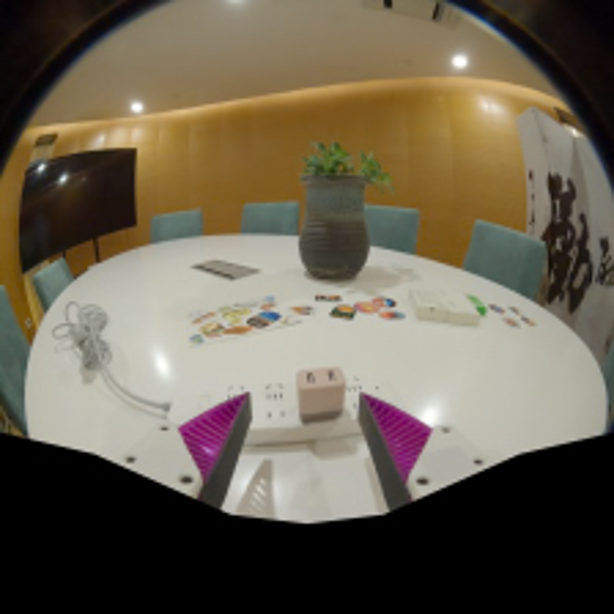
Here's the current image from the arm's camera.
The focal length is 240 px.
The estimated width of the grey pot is 156mm.
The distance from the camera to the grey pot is 579mm.
